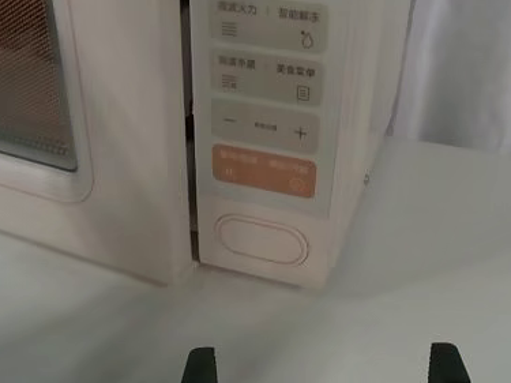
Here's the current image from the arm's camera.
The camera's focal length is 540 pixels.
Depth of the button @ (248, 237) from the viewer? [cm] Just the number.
31.8
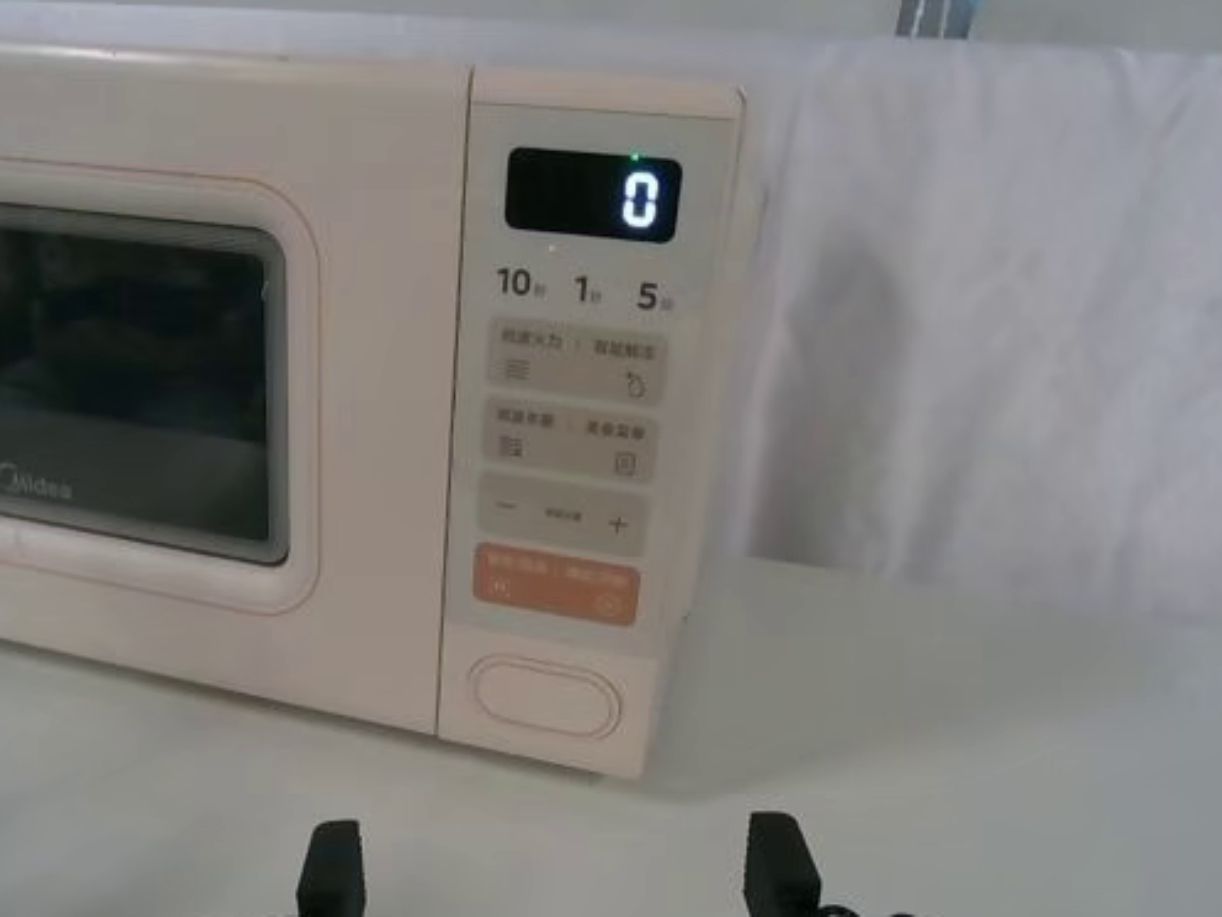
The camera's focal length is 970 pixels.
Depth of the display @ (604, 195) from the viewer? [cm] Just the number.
29.1
